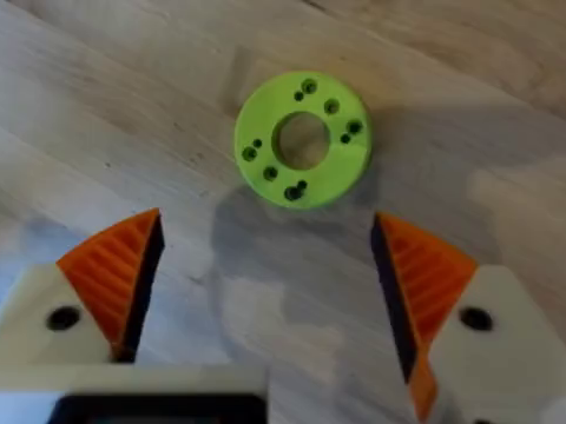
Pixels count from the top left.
(1) Camera-to-yellow-green disc seen at (303, 139) range (centimeters)? No need to be exact.
Solution: 29 cm
(2) Less than 20 cm from the camera: is that where the surface at (383, 385) is?
Solution: no
(3) What's the spatial distance between the surface at (403, 201) and the yellow-green disc seen at (303, 139) (centimeters)? No need to be exact.
Solution: 8 cm
(4) How far does the surface at (323, 326) lie from the point of view of this shot (centimeters)? No need to be exact.
Solution: 31 cm
